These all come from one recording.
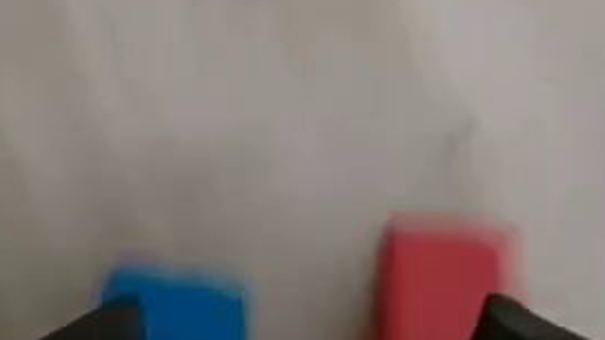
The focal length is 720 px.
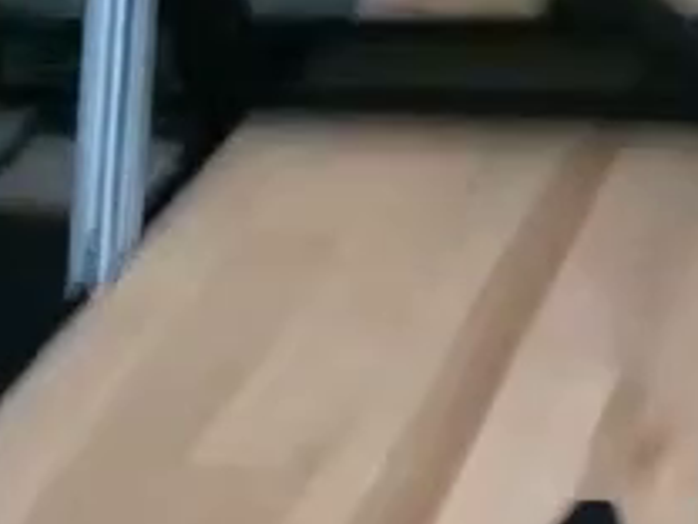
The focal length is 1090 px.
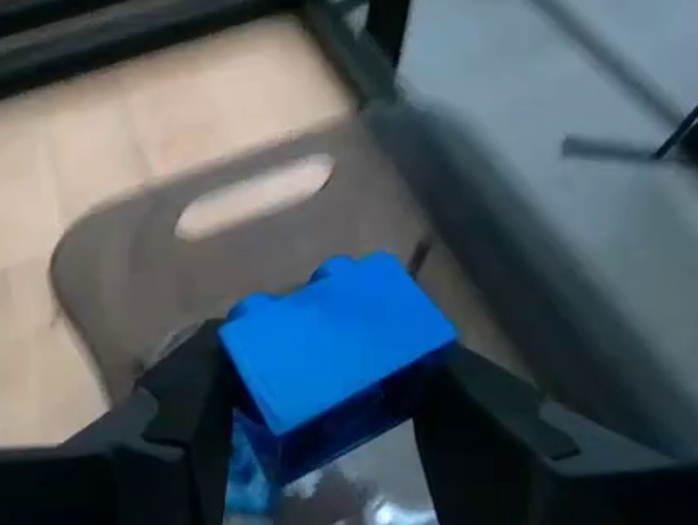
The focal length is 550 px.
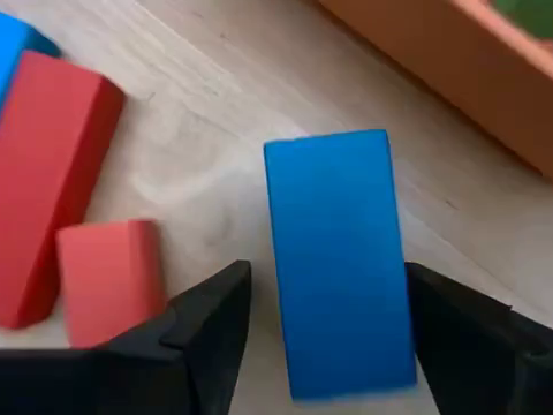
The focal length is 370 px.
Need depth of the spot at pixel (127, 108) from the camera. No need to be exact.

about 13 cm

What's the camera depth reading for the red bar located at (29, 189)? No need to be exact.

about 11 cm

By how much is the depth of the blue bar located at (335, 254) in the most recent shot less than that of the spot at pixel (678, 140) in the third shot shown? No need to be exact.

123 cm

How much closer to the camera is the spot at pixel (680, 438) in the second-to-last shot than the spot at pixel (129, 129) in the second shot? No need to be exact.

32 cm

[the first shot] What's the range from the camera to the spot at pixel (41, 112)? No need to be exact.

about 15 cm

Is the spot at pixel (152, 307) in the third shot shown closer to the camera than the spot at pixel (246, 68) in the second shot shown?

yes

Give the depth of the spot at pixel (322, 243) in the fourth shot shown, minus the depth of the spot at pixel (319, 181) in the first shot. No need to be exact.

-7 cm

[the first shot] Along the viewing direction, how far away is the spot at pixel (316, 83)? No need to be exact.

about 16 cm

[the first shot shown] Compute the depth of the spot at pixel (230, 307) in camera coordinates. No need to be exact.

about 14 cm

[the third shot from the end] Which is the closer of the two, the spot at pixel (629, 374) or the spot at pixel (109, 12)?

the spot at pixel (629, 374)

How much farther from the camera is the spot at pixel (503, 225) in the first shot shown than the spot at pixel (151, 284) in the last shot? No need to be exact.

5 cm

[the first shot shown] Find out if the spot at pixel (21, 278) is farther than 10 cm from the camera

yes

